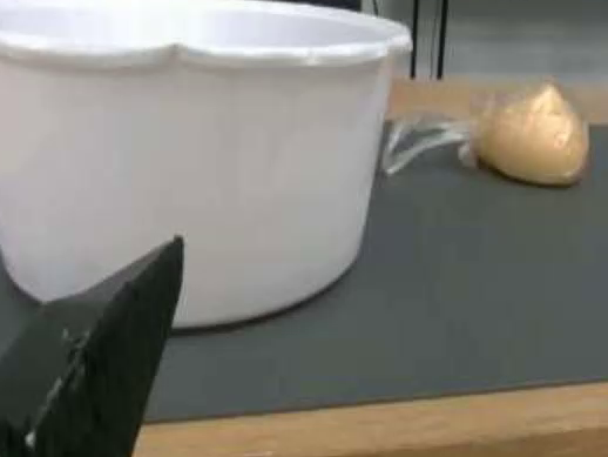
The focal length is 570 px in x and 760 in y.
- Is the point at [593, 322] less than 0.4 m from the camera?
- yes
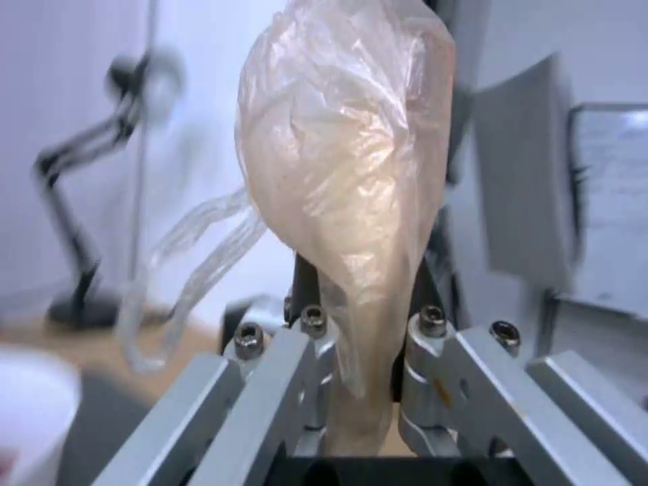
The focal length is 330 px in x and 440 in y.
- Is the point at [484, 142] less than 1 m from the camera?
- no
